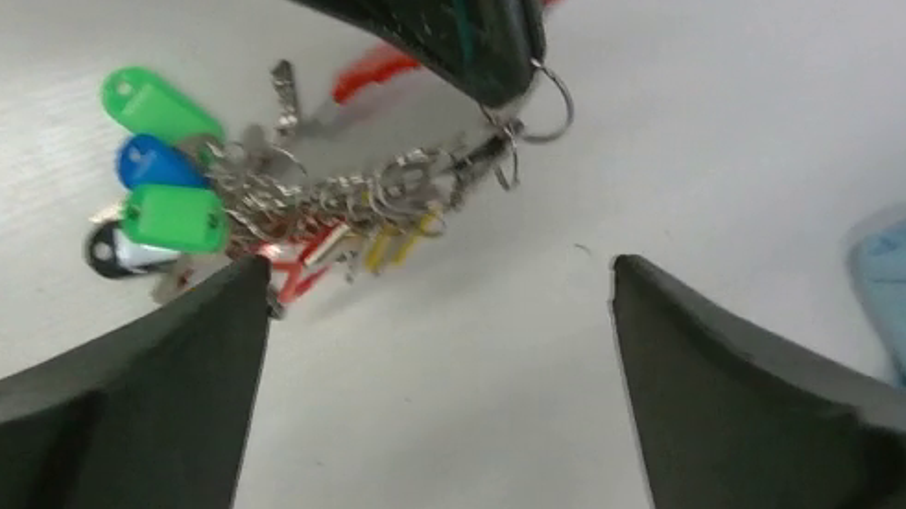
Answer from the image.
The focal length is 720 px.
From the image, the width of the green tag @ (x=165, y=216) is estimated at 2.1 centimetres.
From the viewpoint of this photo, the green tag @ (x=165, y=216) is 24.5 centimetres away.
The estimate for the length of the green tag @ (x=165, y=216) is 3.7 centimetres.
